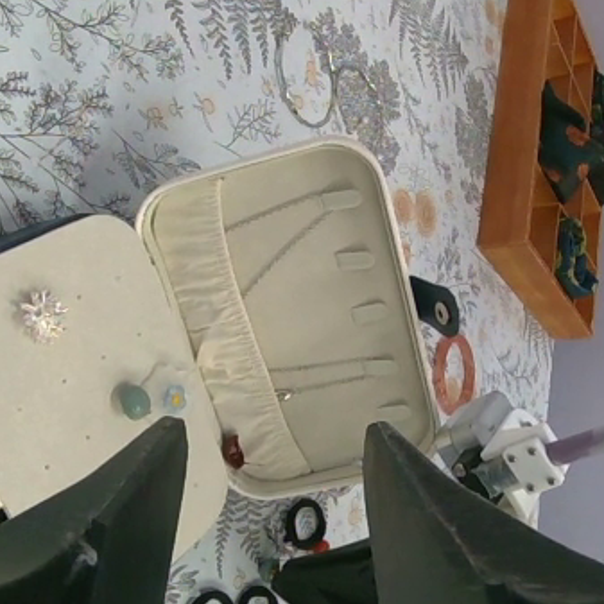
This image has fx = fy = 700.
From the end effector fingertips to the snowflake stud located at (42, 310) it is 14 centimetres.
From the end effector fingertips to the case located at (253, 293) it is 17 centimetres.
